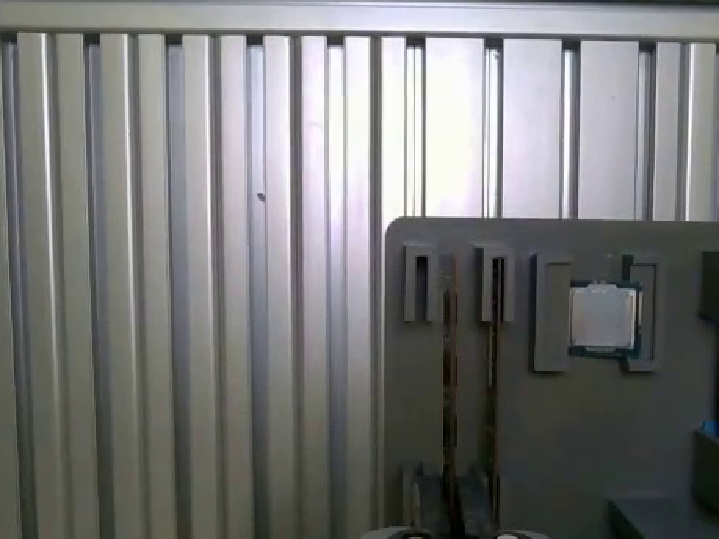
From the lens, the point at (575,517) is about 30cm away.
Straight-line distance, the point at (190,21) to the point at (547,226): 20cm.
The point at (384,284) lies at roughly 31cm from the camera.
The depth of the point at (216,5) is 31cm.
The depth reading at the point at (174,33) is 32cm.
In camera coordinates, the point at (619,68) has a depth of 31cm.
